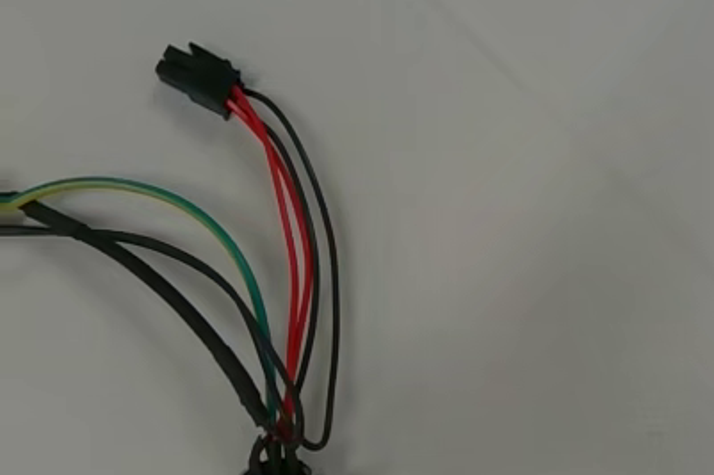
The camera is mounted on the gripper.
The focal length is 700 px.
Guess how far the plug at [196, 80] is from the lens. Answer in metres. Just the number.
0.220
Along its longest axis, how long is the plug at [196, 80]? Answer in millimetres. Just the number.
26
